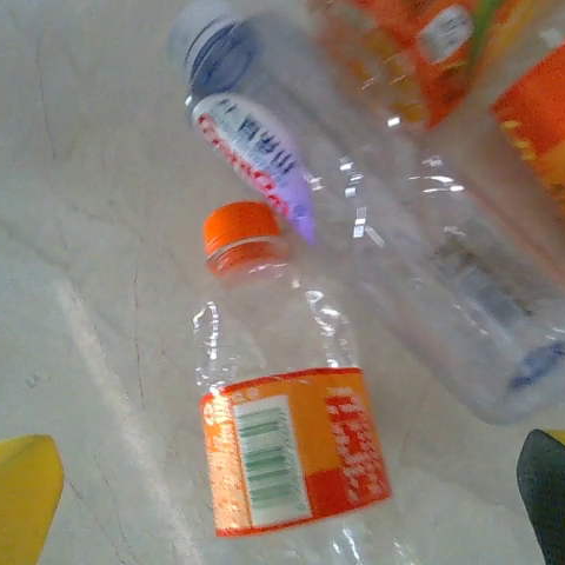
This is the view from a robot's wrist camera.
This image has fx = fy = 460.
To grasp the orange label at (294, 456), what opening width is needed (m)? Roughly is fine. 0.05 m.
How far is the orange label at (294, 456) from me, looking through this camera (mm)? 128 mm.
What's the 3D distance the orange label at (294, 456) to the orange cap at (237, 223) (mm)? 85 mm.
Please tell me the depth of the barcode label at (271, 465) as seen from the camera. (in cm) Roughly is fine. 13 cm.
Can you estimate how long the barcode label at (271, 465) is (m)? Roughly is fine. 0.03 m.
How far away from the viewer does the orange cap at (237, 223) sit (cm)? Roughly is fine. 17 cm.
